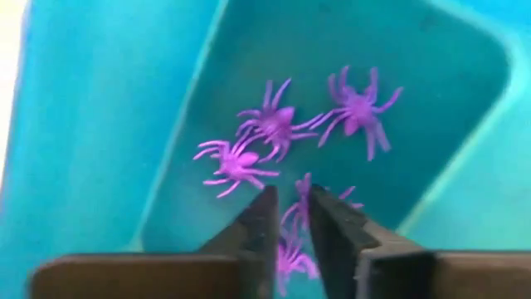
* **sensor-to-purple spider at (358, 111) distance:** 10.5 cm
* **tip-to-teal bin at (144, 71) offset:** left by 5.4 cm, then up by 4.9 cm, then back by 0.0 cm
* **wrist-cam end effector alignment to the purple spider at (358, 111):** right by 2.4 cm, then up by 3.3 cm
